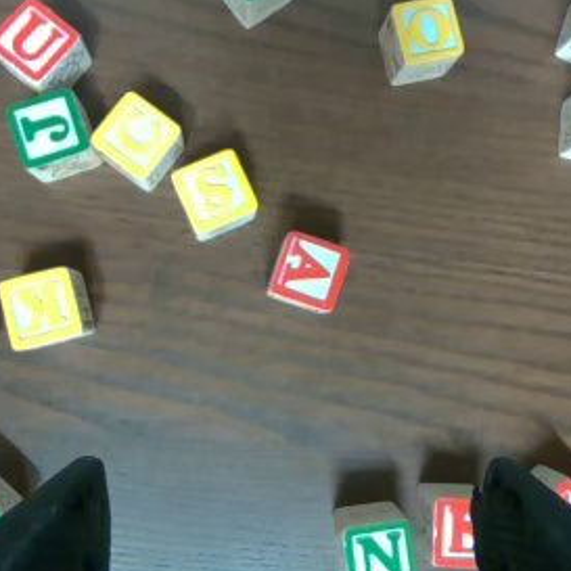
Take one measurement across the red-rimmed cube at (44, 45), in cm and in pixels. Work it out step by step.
Physical size ≈ 3.2 cm
Edges: (16, 77), (66, 23)
Size in the image = √((66 − 16)² + (77 − 23)²) = 74 px
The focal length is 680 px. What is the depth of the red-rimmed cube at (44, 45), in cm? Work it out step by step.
Depth = focal length × physical size ÷ size in the image = 680 × 3.2 ÷ 74 = 29.4 cm
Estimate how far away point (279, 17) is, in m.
0.340
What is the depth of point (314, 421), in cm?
32.2
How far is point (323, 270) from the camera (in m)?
0.299
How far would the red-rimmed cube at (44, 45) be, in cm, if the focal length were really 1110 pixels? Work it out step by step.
Depth = focal length × physical size ÷ size in the image = 1110 × 3.2 ÷ 74 = 48.0 cm
